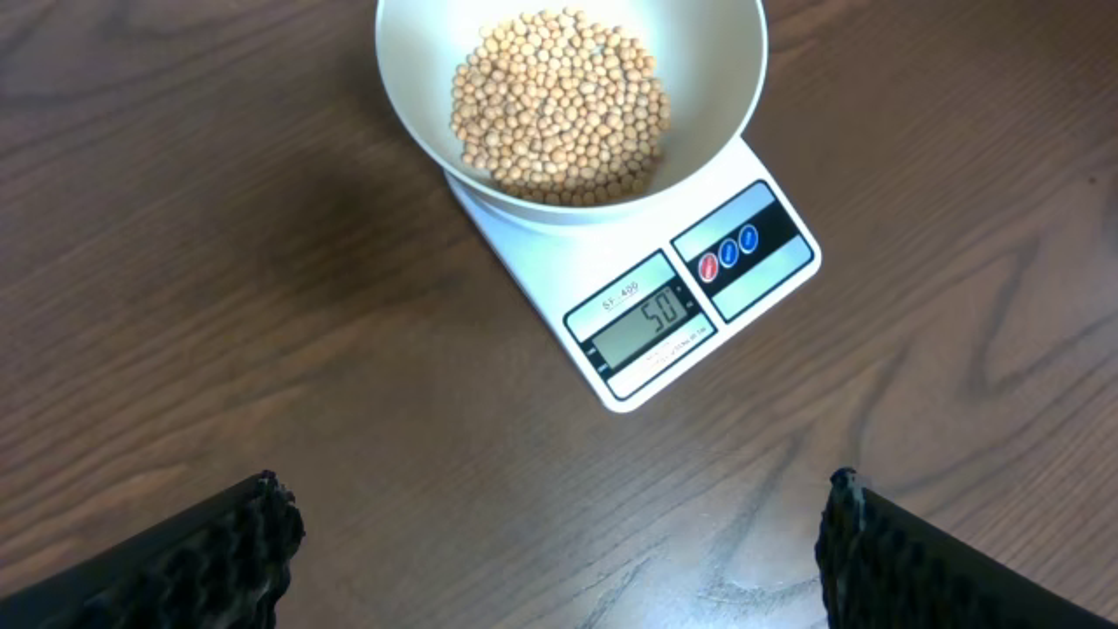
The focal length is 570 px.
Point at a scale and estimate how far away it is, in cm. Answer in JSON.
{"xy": [647, 285], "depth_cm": 30.6}
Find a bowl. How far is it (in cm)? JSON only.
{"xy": [704, 35], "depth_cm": 28.0}
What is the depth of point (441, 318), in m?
0.315
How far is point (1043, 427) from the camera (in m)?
0.325
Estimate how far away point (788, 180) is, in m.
0.344
